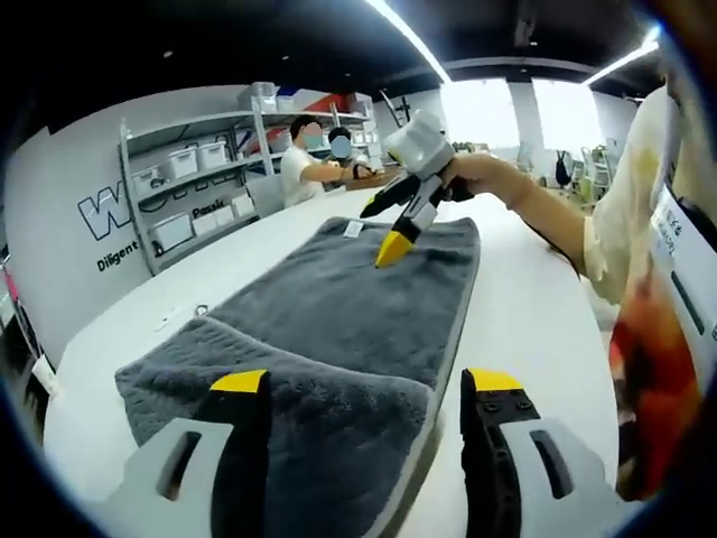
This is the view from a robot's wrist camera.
**How far away does the spot at [413, 71] sit from the point where this was shot? A rough figure will do.**
around 361 centimeters

**Say which is nearer to the lens: the grey towel at [336, 325] or the spot at [286, 103].**
the grey towel at [336, 325]

**Which one is closer up, the white counter at [527, 303] or the spot at [288, 94]?**
the white counter at [527, 303]

**Please verify whether the lens is less than 1100 centimeters from the spot at [428, 93].**
yep

